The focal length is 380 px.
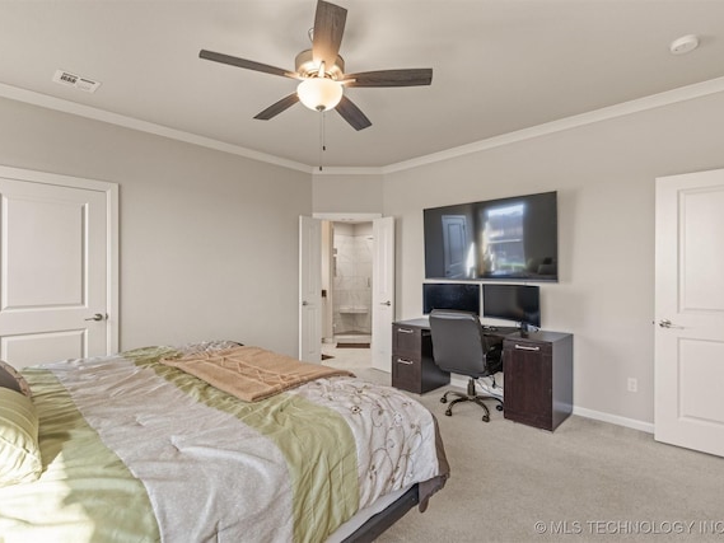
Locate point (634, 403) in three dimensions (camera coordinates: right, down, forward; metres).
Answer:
(2.26, 1.10, 3.18)

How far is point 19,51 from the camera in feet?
7.94

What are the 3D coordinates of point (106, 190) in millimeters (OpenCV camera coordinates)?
(-2234, -711, 3328)

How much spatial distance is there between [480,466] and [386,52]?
2.78 metres

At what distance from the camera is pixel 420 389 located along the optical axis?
13.2 feet

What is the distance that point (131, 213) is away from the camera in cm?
349

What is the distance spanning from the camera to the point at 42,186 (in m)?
3.02

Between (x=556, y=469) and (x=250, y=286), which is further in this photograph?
(x=250, y=286)

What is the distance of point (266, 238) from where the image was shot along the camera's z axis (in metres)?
4.53

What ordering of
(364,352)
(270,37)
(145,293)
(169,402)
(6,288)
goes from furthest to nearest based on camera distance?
(364,352) > (145,293) > (6,288) > (270,37) > (169,402)

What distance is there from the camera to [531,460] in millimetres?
2651

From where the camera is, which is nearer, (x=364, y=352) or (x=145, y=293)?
(x=145, y=293)

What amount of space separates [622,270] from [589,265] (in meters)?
0.25

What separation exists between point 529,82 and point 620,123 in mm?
1054

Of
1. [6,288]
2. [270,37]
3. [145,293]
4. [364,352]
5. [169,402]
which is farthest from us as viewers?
[364,352]

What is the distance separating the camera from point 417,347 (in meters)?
4.03

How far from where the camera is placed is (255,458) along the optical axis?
1.27 meters

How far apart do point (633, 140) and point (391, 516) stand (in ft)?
11.1

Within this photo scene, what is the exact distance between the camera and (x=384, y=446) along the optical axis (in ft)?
5.38

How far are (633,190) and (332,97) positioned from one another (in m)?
2.68

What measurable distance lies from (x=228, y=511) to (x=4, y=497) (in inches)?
22.7

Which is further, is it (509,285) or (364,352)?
(364,352)

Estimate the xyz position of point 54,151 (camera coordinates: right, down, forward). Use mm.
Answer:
(-2497, -969, 3089)
